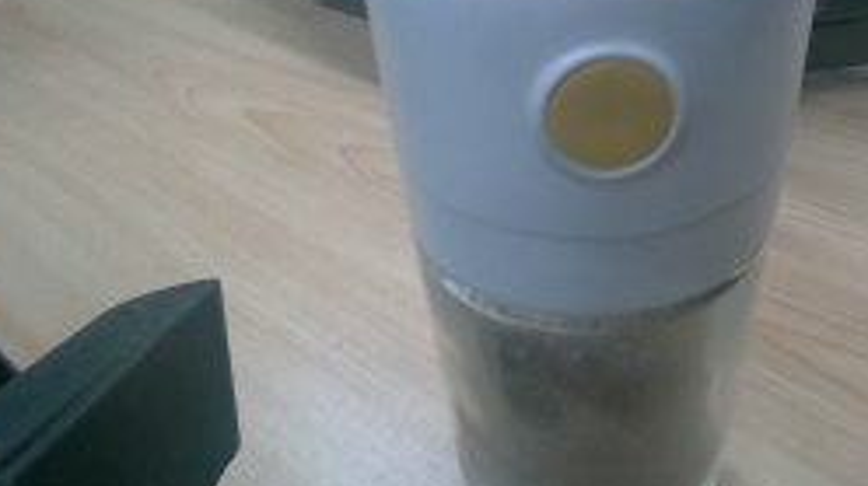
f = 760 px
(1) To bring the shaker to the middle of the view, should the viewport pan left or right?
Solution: right
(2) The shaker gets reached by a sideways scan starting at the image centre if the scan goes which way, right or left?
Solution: right
